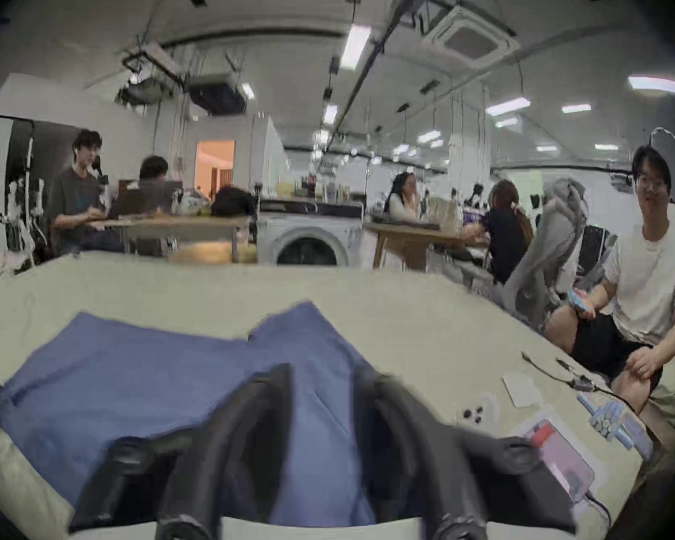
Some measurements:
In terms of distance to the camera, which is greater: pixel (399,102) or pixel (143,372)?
In this photo, of pixel (399,102) and pixel (143,372), the more distant one is pixel (399,102).
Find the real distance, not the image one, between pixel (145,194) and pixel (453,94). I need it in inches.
The vector from pixel (145,194) to pixel (453,94) has a length of 292.3in.
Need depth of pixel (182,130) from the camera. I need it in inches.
Pixel (182,130) sits 172.2in from the camera.
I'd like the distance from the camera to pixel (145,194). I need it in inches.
In this image, the depth of pixel (145,194) is roughly 37.8in.
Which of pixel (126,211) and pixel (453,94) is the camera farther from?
Depth comparison of pixel (126,211) and pixel (453,94): the farther is pixel (453,94).
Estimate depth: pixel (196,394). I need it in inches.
Along the camera's viewing axis, pixel (196,394) is 10.2in out.
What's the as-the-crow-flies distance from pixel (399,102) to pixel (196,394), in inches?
In the real scene, pixel (399,102) and pixel (196,394) are separated by 357.6in, point to point.
